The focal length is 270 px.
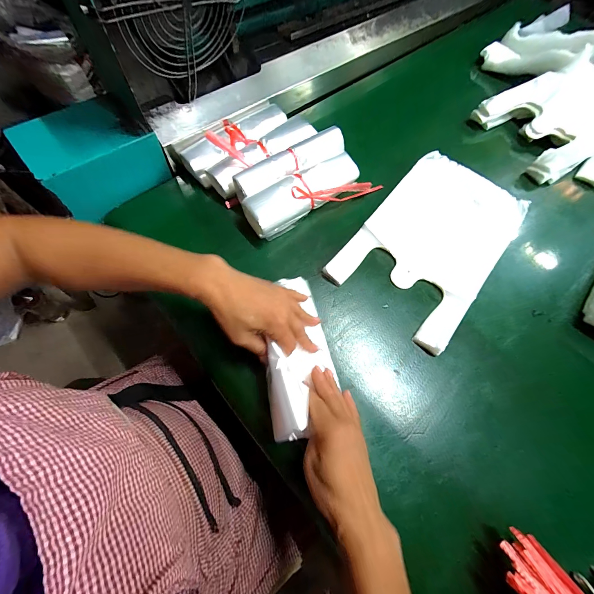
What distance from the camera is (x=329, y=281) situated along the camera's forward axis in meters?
0.414

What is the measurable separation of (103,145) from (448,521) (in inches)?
25.54

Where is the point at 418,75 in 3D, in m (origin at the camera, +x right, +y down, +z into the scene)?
(0.325, -0.595, 0.734)

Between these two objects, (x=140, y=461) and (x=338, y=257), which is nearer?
(x=140, y=461)

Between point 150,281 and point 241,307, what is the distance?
93 millimetres

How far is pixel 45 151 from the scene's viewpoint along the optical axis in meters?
0.380

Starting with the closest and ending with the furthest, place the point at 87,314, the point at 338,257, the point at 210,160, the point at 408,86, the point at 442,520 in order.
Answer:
1. the point at 442,520
2. the point at 338,257
3. the point at 210,160
4. the point at 408,86
5. the point at 87,314

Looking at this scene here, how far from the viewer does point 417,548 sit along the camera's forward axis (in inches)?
11.43

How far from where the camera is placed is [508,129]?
577mm

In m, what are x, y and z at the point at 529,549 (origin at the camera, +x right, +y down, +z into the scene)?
(0.223, 0.241, 0.262)

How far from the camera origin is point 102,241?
0.265 metres

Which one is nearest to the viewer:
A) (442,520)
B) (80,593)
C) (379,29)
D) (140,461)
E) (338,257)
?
(80,593)

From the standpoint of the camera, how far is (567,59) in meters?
0.555

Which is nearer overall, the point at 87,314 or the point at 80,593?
the point at 80,593

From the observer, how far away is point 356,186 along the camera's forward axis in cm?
45.8

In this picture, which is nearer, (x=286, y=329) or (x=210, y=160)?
(x=286, y=329)

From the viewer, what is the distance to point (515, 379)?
37.0cm

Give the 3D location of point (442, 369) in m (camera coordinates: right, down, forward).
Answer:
(0.193, 0.096, 0.365)

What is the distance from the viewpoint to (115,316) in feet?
3.594

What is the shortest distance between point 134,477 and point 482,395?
39.4 centimetres

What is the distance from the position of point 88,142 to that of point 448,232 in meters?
0.562

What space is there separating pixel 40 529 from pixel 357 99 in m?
0.816

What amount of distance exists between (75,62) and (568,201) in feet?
5.969
